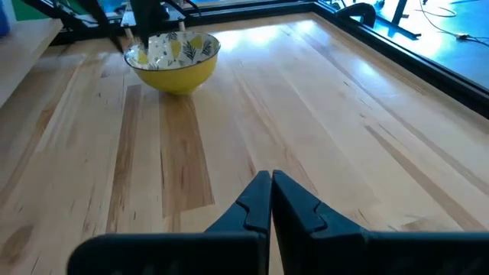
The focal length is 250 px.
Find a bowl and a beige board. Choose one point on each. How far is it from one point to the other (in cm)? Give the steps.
Bowl: at (184, 46), depth ≈ 35.5 cm
Beige board: at (130, 159), depth ≈ 25.4 cm
Gap across the image ≈ 15.6 cm
Depth gap = 35.5 - 25.4 = 10.1 cm
Total distance = sqrt(gap across the image^2 + depth gap^2) = sqrt(15.6^2 + 10.1^2) = 18.6 cm
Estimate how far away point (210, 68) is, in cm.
31.2
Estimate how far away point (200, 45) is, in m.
0.349
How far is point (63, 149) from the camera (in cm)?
26.6
